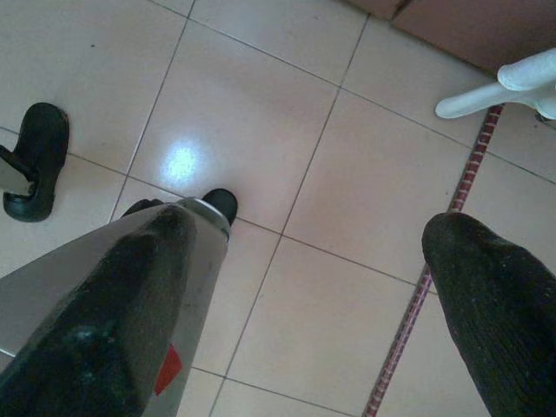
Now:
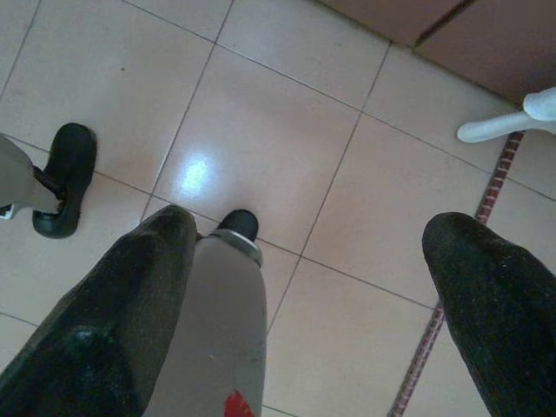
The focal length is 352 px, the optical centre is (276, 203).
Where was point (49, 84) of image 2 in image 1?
[14, 62]
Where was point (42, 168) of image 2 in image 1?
[11, 150]
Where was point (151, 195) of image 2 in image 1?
[127, 175]
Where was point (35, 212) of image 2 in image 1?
[5, 194]
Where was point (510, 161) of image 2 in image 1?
[490, 134]
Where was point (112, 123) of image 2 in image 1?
[84, 103]
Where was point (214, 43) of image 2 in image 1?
[186, 17]
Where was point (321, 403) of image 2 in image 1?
[305, 380]
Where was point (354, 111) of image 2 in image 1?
[332, 87]
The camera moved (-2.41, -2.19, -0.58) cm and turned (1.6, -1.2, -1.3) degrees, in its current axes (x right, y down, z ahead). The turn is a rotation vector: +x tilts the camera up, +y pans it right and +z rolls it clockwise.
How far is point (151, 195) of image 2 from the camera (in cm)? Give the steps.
Match in image 1: (127, 175)
Lens distortion: small
With the camera's turn undone = (127, 175) rotated by (-1.6, 1.2, 1.3) degrees = (136, 182)
Disparity in x = 136 - 151 = -15 px
Pixels from centre = 136 - 276 = -140 px
Depth = (focal length * move right - pixels from centre * move ahead) / disparity = (352 * (-2.41) - (-140) * (-0.58)) / (-15) = (-848.32 - 81.2) / (-15) = -929.52 / (-15) = 62.0 cm
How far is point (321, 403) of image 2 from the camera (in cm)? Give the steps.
Match in image 1: (305, 380)
Lens distortion: small
With the camera's turn undone = (305, 380) rotated by (-1.6, 1.2, 1.3) degrees = (309, 394)
Disparity in x = 309 - 321 = -12 px
Pixels from centre = 309 - 276 = 33 px
Depth = (focal length * move right - pixels from centre * move ahead) / disparity = (352 * (-2.41) - 33 * (-0.58)) / (-12) = (-848.32 - (-19.14)) / (-12) = -829.18 / (-12) = 69.1 cm
